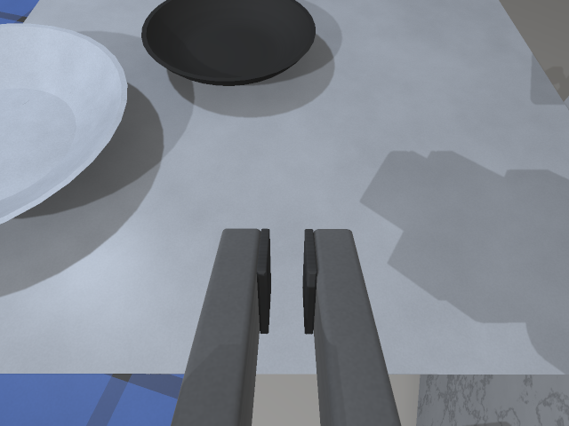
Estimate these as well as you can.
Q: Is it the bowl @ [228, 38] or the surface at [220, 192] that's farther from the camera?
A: The bowl @ [228, 38]
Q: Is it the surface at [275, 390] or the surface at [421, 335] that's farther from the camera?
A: The surface at [275, 390]
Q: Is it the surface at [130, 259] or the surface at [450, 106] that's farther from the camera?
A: The surface at [450, 106]
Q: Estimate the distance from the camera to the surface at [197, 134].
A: 206mm
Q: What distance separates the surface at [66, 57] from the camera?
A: 215mm
